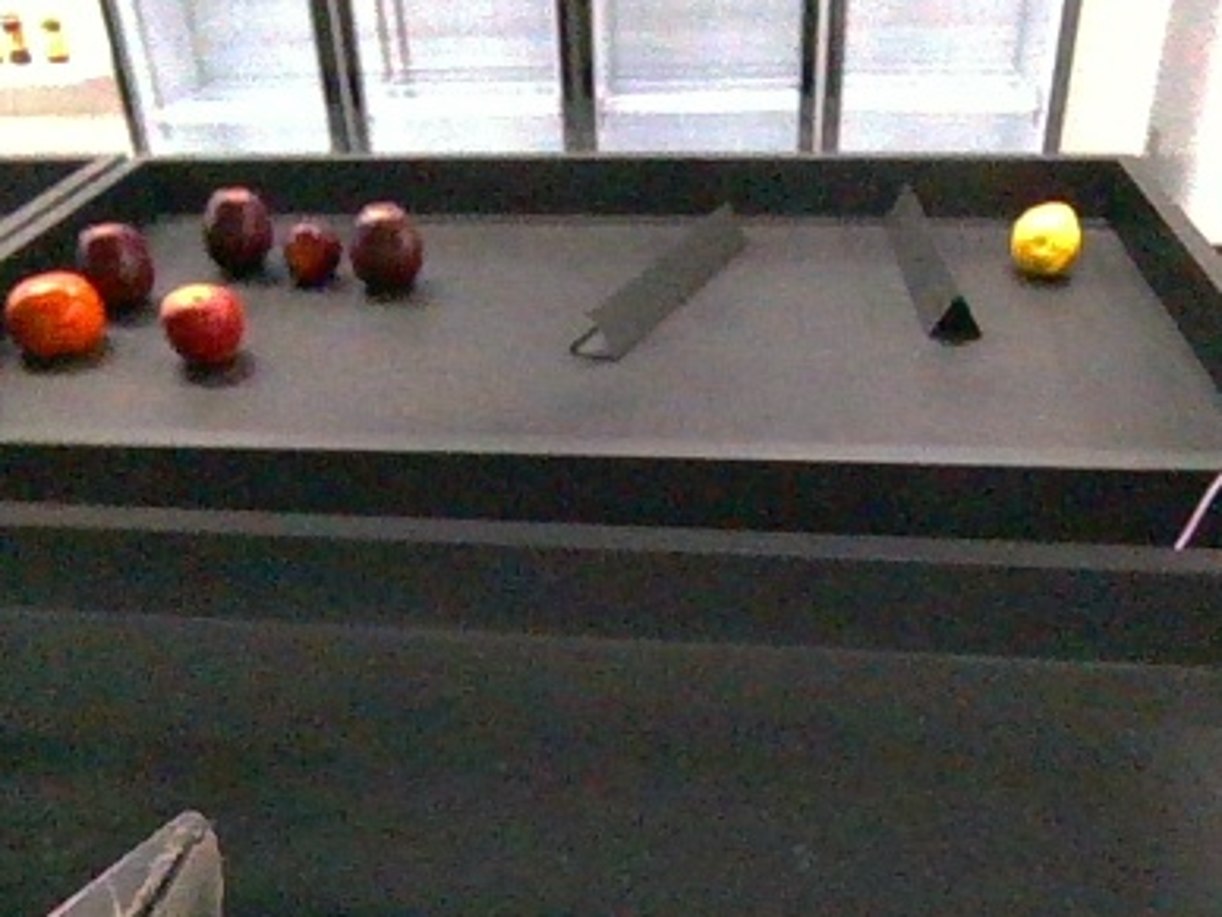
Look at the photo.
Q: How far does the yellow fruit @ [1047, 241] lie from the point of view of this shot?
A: 1.253 meters
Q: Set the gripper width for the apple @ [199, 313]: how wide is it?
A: 0.071 meters
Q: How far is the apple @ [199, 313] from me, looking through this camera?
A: 1.108 meters
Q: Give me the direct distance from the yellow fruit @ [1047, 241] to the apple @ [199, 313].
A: 0.818 meters
